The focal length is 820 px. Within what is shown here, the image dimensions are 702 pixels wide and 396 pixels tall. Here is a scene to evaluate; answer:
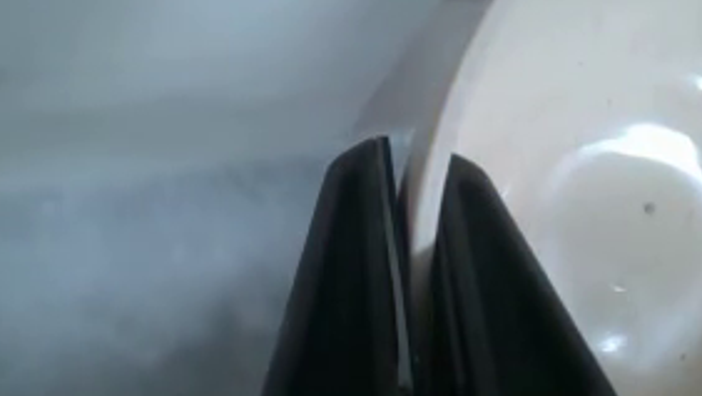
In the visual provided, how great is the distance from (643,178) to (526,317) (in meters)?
0.100

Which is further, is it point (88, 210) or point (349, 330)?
point (88, 210)

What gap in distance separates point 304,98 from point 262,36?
0.490 ft

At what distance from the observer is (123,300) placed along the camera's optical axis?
0.831 meters

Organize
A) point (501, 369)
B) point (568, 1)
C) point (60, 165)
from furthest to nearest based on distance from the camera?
1. point (60, 165)
2. point (568, 1)
3. point (501, 369)

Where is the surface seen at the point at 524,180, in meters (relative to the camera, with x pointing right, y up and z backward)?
(0.035, 0.003, -0.165)

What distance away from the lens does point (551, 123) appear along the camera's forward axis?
161 mm

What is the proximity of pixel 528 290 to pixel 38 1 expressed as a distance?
1.159 ft

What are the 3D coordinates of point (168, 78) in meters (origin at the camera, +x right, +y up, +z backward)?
(-0.120, 0.078, -0.529)

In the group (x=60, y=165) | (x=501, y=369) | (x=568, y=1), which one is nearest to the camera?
(x=501, y=369)

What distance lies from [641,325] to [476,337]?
10.8cm

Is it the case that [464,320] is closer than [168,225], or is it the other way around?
[464,320]

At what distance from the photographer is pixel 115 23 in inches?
16.87

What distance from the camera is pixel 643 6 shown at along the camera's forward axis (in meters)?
0.148

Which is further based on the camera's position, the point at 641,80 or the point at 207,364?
the point at 207,364

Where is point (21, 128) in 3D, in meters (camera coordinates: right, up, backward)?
(-0.235, 0.049, -0.574)

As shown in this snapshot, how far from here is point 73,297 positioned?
81.9 centimetres

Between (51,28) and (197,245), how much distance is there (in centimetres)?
46.2

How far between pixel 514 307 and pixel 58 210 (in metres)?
0.804

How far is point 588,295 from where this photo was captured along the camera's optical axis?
17.6 centimetres

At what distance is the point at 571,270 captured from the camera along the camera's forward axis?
17.5 centimetres

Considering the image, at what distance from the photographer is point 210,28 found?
46.3cm

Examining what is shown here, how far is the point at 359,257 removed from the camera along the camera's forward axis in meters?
0.095
